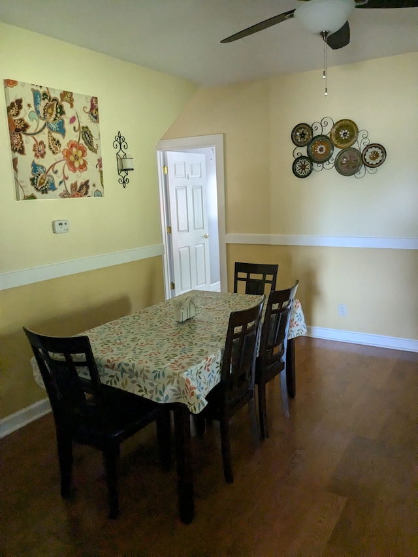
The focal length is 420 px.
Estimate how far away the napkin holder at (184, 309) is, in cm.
248.2
